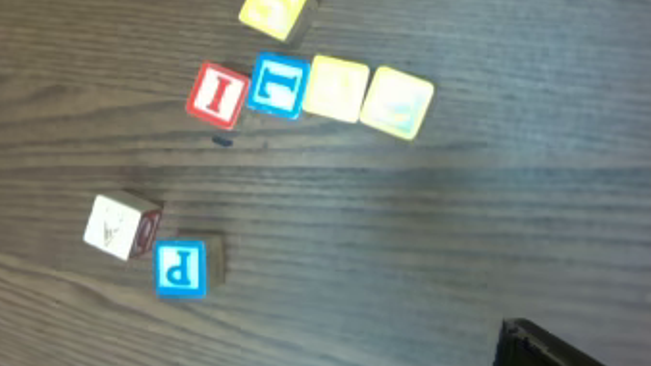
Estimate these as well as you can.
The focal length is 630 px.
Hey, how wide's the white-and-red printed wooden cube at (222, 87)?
Maybe 2.8 centimeters.
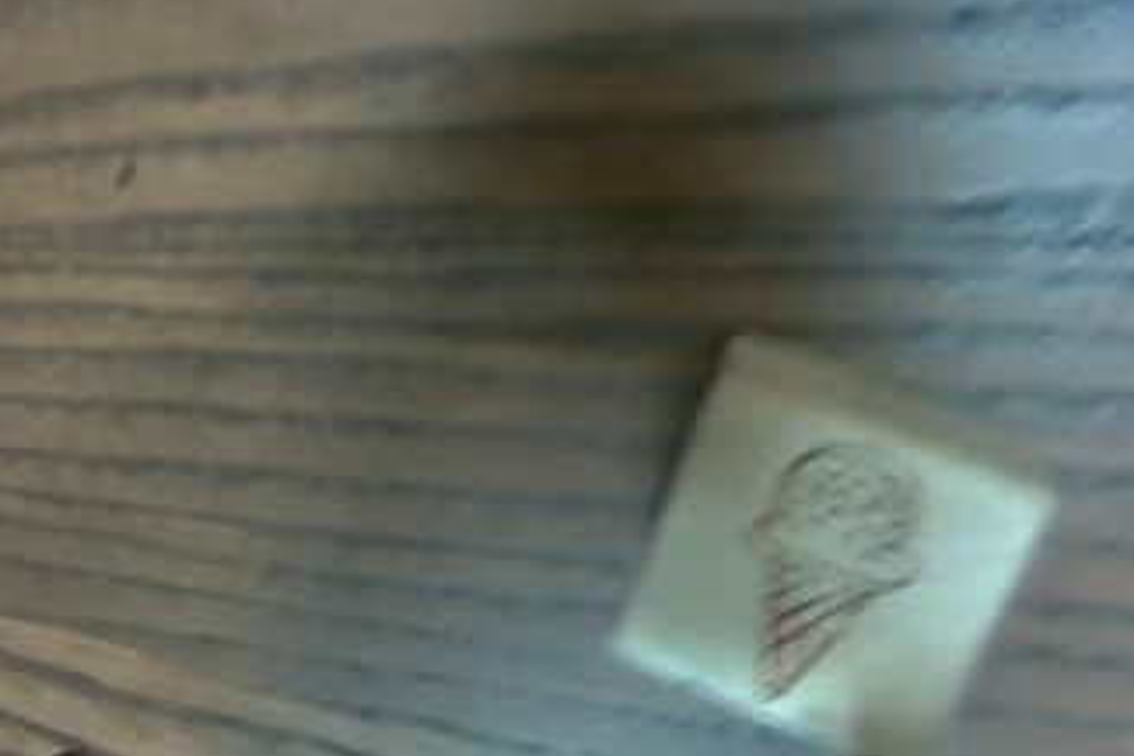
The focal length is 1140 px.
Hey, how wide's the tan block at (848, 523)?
Maybe 3.0 centimeters.
